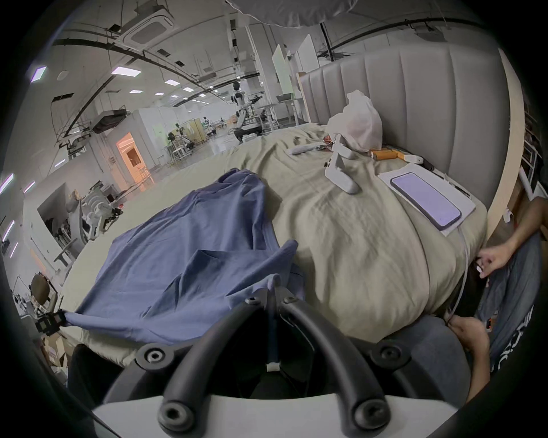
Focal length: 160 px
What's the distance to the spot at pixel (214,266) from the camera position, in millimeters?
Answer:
The depth is 233 millimeters.
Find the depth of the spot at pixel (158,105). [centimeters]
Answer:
Around 468.8 centimeters.
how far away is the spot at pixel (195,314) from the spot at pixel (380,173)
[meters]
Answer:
It comes to 0.455 meters.
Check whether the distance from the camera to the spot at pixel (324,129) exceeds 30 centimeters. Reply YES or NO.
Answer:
YES
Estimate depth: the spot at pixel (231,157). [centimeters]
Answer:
76.4 centimeters or so.
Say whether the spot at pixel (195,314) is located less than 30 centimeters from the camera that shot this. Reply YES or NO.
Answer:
YES
